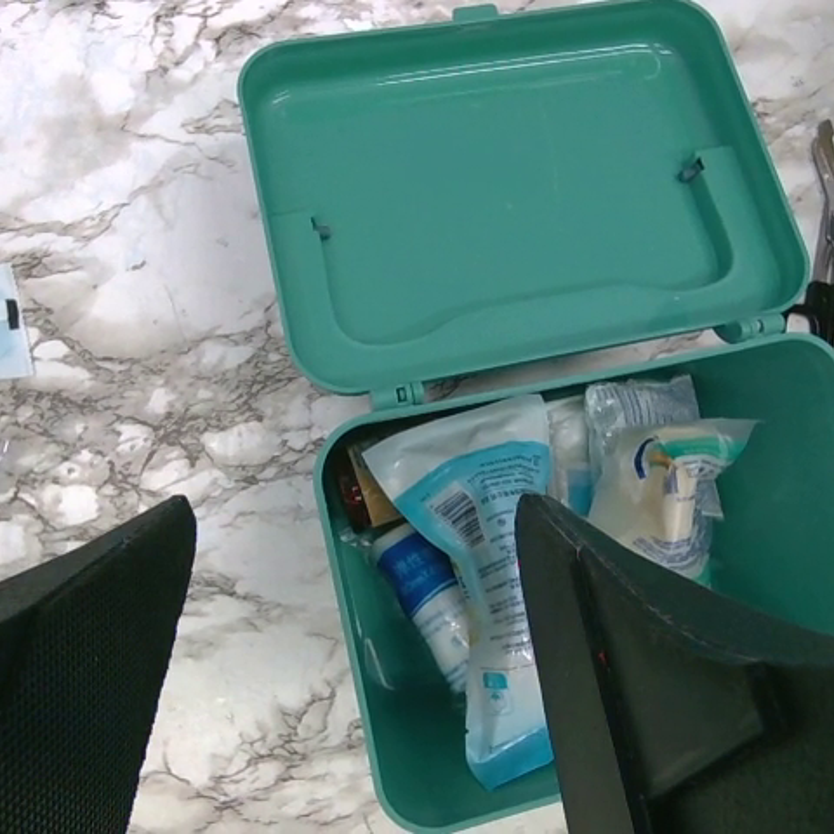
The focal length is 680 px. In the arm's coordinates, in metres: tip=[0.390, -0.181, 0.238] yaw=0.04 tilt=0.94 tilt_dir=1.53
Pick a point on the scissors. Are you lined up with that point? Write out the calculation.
Scissors: at (827, 317)
Where the gripper would land if lowered vertically: (330, 485)
Gap right in the image ≈ 0.295 m
Gap up in the image ≈ 0.095 m
Image right, in the arm's axes = (cos(yaw), sin(yaw)) = (cos(0.04), sin(0.04)) = (0.999, 0.040)
Image up, in the arm's axes = (-sin(yaw), cos(yaw)) = (-0.040, 0.999)
Move = gap right × image right + gap up × image up = 0.295 × (0.999, 0.040) + 0.095 × (-0.040, 0.999) = (0.291, 0.107) m
Goal = tip + move = (0.390, -0.181) + (0.291, 0.107) = (0.681, -0.074) m
Distance to move = √(0.291² + 0.107²) = 0.310 m
Lined up (within 0.02 m)? 0.310 ≥ 0.02, so no
